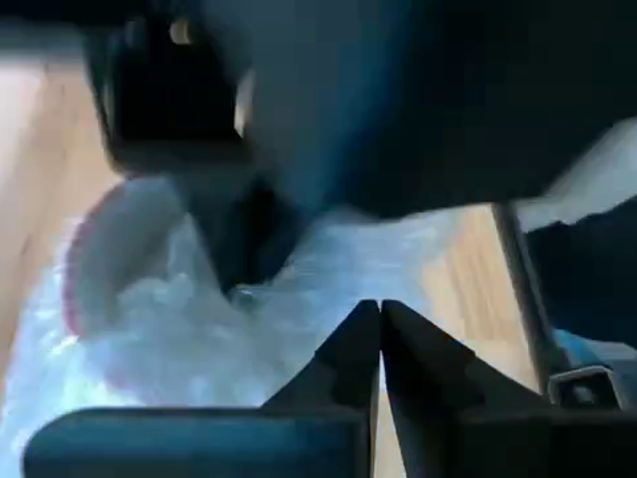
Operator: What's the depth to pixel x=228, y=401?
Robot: 200mm.
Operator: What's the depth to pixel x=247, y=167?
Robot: 125mm.
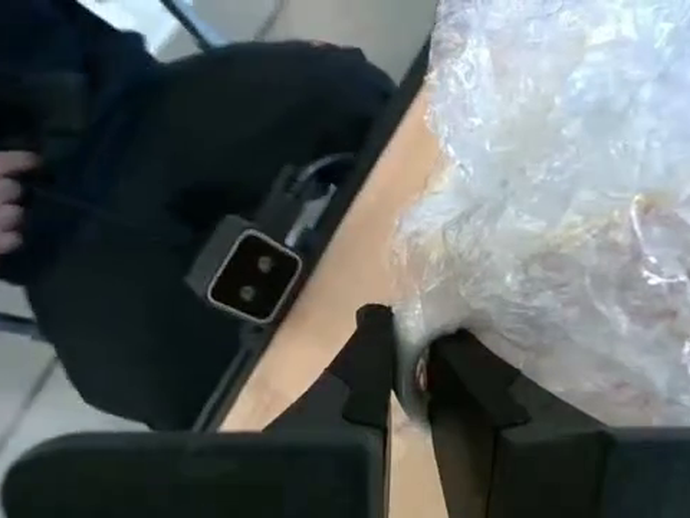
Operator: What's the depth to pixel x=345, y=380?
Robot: 71mm.
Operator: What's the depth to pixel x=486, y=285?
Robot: 91mm.
